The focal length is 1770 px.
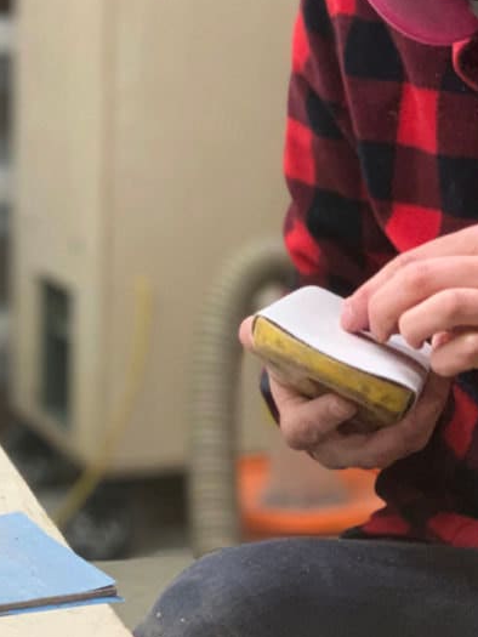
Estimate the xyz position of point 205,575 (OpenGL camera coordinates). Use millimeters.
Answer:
(-16, -126, -880)

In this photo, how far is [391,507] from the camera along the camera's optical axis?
1.04 meters

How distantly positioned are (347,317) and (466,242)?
79 mm

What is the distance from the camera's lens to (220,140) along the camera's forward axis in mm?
2631

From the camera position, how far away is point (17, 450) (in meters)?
3.06

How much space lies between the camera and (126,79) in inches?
101

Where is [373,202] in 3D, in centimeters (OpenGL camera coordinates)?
(8, 7, -104)

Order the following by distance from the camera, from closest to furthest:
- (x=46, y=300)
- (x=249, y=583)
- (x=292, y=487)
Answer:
1. (x=249, y=583)
2. (x=292, y=487)
3. (x=46, y=300)

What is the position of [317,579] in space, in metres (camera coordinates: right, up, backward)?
(0.04, -0.13, -0.86)

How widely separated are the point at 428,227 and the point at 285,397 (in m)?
0.16

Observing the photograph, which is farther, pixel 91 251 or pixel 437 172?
pixel 91 251

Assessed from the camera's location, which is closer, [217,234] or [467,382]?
[467,382]

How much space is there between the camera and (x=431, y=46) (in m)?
0.98

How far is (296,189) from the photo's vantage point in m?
1.08

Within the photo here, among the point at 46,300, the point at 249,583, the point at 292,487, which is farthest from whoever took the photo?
the point at 46,300

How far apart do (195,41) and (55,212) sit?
1.26ft

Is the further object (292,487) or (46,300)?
(46,300)

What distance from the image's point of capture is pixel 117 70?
2.57 m

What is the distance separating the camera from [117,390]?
2671 mm

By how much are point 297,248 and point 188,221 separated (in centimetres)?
158

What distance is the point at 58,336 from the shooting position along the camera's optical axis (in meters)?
2.95

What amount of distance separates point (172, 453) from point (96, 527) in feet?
0.56
